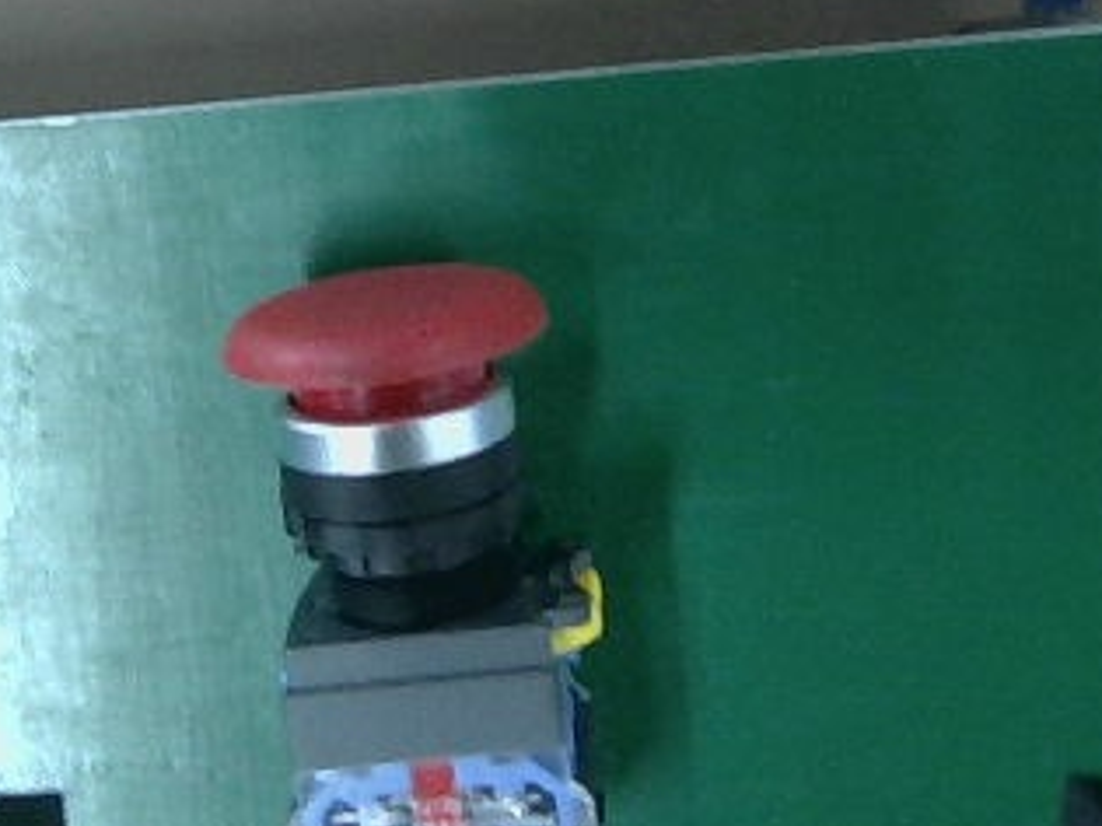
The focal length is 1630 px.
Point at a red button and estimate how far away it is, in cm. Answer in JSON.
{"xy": [400, 341], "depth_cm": 19.8}
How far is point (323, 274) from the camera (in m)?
0.217
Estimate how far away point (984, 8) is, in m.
0.273
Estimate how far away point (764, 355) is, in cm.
21.3
